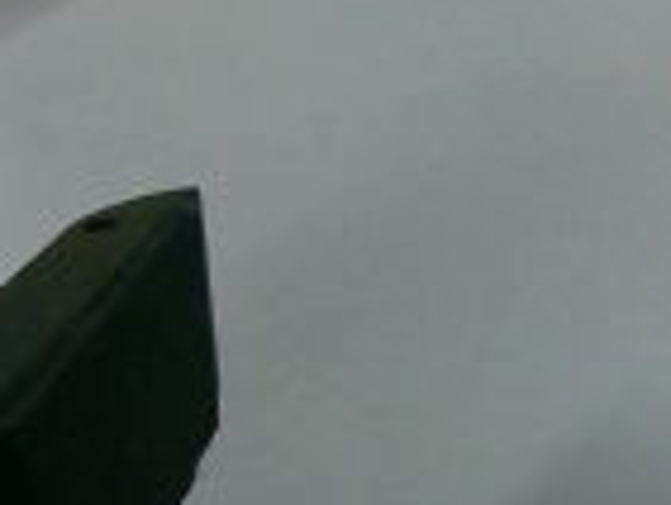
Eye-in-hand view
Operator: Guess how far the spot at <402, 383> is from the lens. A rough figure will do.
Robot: The spot at <402, 383> sits about 154 mm away.
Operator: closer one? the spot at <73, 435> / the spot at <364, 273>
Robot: Closer: the spot at <73, 435>
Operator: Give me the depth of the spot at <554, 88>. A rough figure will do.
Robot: It's about 178 mm away.
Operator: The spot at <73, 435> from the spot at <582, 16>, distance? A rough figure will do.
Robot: Just about 140 mm.
